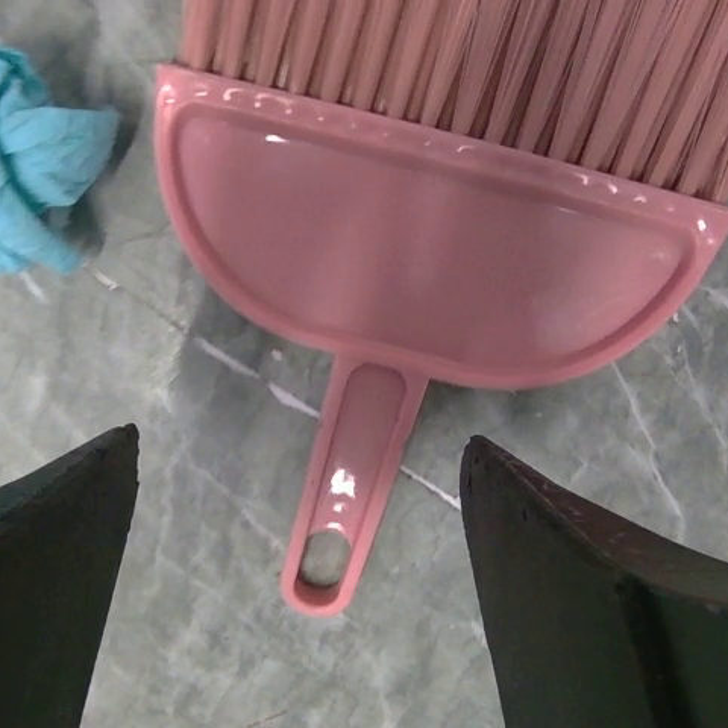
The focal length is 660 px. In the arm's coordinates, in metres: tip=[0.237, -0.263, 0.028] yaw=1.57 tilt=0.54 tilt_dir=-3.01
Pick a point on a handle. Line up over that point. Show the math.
Handle: at (372, 393)
Where the gripper would land: (307, 409)
Offset right in the image ~ 0.017 m
Offset up in the image ~ 0.007 m
Image right, in the arm's axes = (cos(yaw), sin(yaw)) = (cos(1.57), sin(1.57)) = (0.001, 1.000)
Image up, in the arm's axes = (-sin(yaw), cos(yaw)) = (-1.000, 0.001)
Move = offset right * image right + offset up * image up = 0.017 * (0.001, 1.000) + 0.007 * (-1.000, 0.001) = (-0.007, 0.017) m
Goal = tip + move = (0.237, -0.263) + (-0.007, 0.017) = (0.230, -0.246) m
Distance to move = sqrt((-0.007)**2 + 0.017**2) = 0.018 m
Lined up already (within 0.02 m)? 0.018 < 0.02, so yes
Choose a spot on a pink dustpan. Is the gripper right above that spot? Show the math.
Pink dustpan: at (436, 254)
Where the gripper would land: (307, 409)
Offset right in the image ~ 0.030 m
Offset up in the image ~ 0.042 m
Image right, in the arm's axes = (cos(yaw), sin(yaw)) = (cos(1.57), sin(1.57)) = (0.001, 1.000)
Image up, in the arm's axes = (-sin(yaw), cos(yaw)) = (-1.000, 0.001)
Move = offset right * image right + offset up * image up = 0.030 * (0.001, 1.000) + 0.042 * (-1.000, 0.001) = (-0.042, 0.030) m
Goal = tip + move = (0.237, -0.263) + (-0.042, 0.030) = (0.195, -0.233) m
Distance to move = sqrt((-0.042)**2 + 0.030**2) = 0.052 m
Lined up (within 0.02 m)? 0.052 >= 0.02, so no
